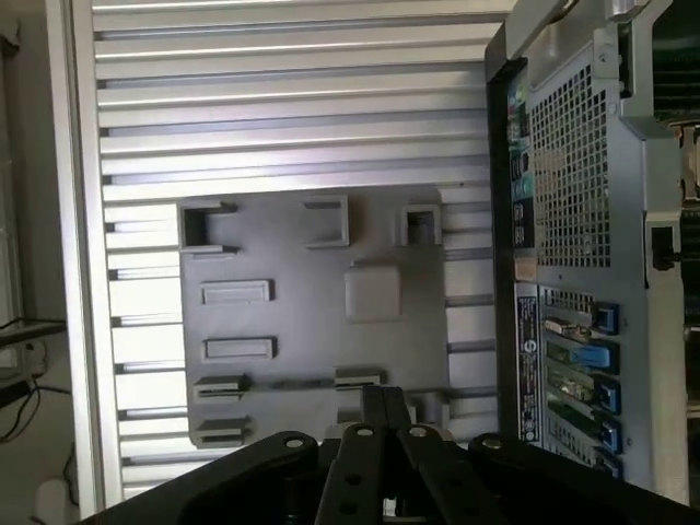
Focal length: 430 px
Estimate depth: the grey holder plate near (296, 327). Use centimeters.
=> 35.4 centimeters, roughly.
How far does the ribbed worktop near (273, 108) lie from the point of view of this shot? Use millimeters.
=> Maybe 362 millimeters.
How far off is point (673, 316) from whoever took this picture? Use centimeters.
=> 19.4 centimeters or so.
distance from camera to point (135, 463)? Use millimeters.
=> Its depth is about 363 millimeters.
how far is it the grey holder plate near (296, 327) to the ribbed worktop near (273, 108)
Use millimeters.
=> Best guess: 184 millimeters.
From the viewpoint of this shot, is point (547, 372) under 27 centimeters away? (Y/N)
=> N
